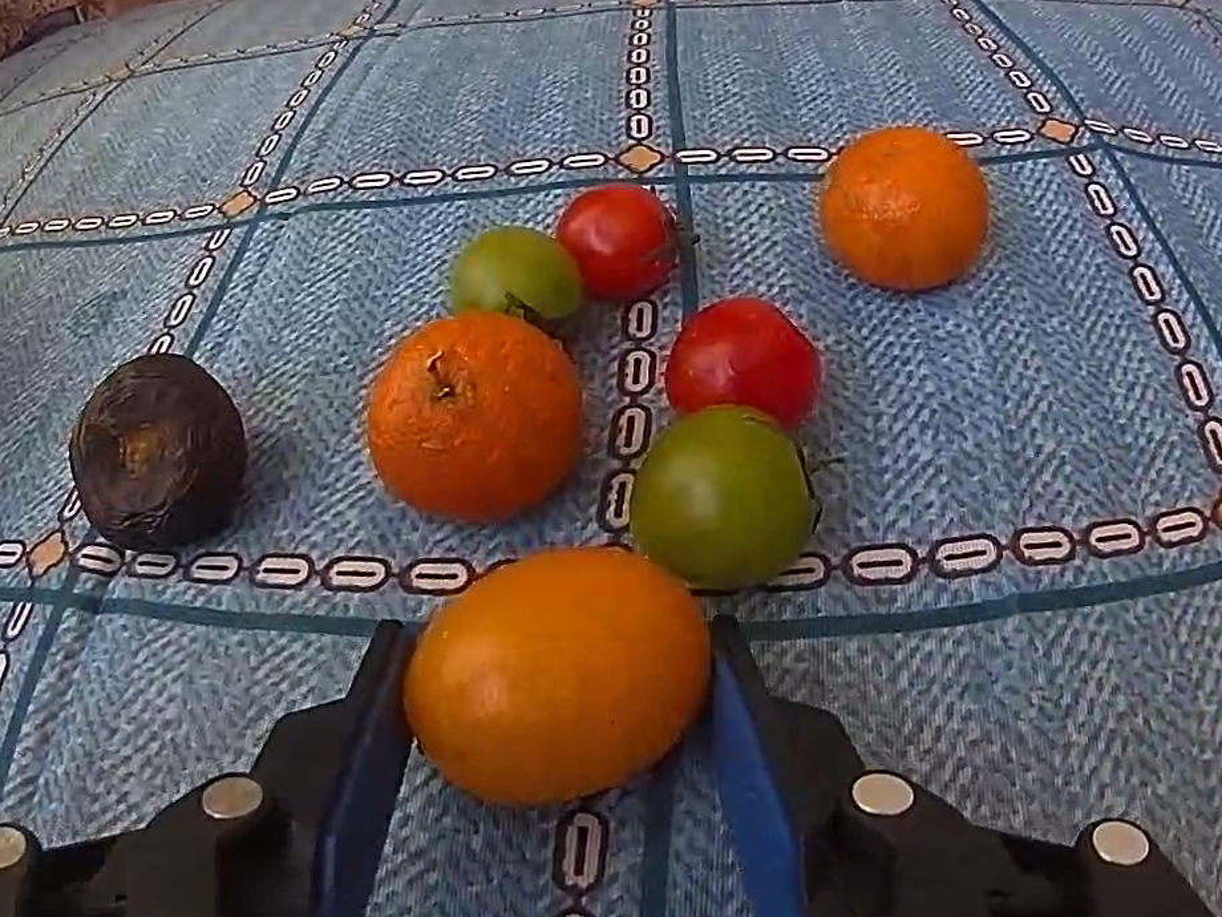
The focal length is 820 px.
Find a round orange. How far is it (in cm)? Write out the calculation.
Location: (473, 413)
Edge pixels: (363, 417), (581, 417)
Size in pixels = 581 - 363 = 218 px
Real size ≈ 3.8 cm
Distance from the camera = focal length * real size / size in pixels = 820 * 3.8 / 218 = 14.3 cm
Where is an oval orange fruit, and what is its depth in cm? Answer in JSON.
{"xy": [559, 675], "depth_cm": 10.0}
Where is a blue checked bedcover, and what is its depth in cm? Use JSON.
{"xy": [1031, 380], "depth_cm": 14.9}
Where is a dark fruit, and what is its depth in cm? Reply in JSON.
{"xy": [157, 449], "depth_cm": 14.7}
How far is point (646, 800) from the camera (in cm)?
11.4
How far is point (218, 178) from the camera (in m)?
0.251
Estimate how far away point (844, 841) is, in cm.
7.2
